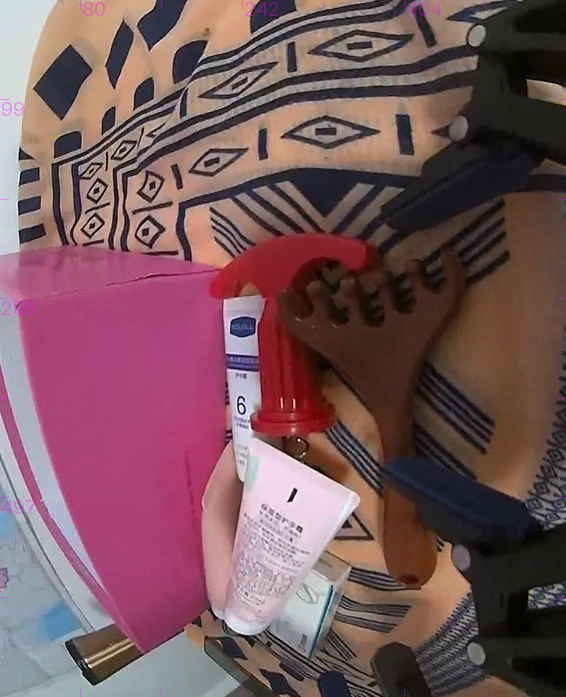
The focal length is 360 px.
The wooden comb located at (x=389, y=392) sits twelve centimetres from the camera.
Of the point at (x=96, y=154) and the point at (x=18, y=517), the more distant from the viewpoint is the point at (x=18, y=517).
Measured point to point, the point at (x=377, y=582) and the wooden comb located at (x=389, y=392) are twelve centimetres apart.
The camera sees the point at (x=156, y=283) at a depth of fifteen centimetres.
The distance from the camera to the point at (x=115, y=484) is sixteen centimetres.
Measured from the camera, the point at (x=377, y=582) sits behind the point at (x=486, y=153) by ten centimetres.
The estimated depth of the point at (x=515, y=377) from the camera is ten centimetres.
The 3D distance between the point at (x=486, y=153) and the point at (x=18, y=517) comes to fifty-six centimetres.
